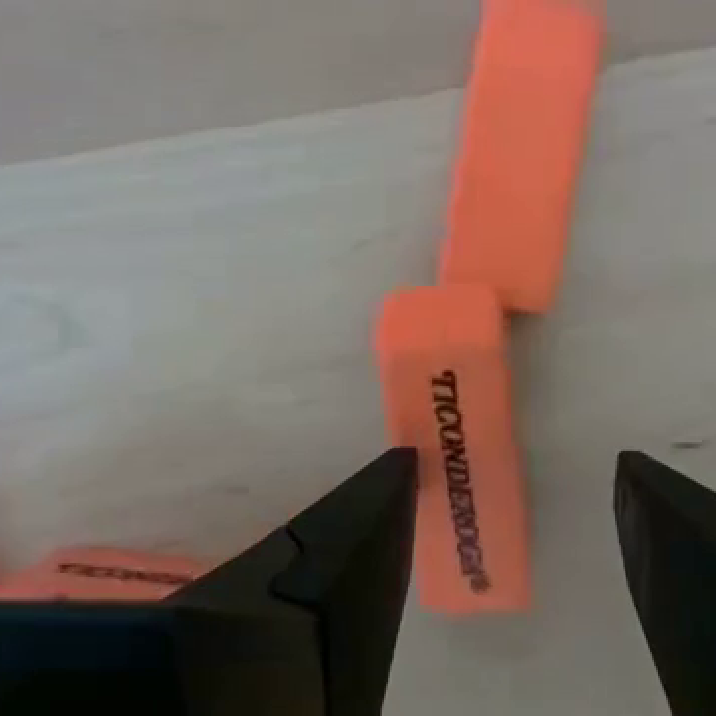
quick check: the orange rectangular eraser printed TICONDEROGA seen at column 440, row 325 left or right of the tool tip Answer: left
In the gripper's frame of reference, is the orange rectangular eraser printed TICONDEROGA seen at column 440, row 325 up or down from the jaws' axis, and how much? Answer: up by 1.0 inches
